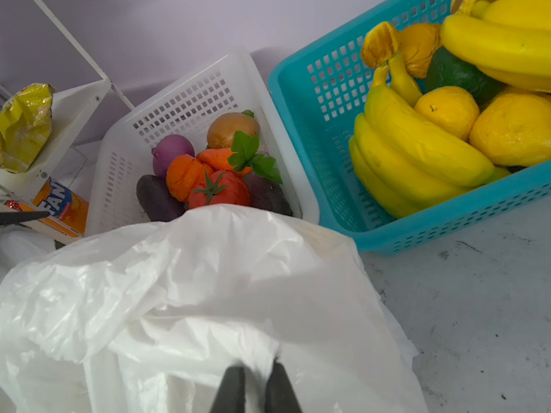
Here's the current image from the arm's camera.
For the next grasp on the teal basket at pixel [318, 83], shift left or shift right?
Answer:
Right.
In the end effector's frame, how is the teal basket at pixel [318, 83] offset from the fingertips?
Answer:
9.0 centimetres right / 4.3 centimetres up / 34.9 centimetres forward.
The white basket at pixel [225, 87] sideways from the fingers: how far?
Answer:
3.5 centimetres left.
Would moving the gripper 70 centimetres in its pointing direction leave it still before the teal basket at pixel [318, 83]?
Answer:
No.
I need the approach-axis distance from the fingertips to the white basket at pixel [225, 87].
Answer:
44.2 centimetres.
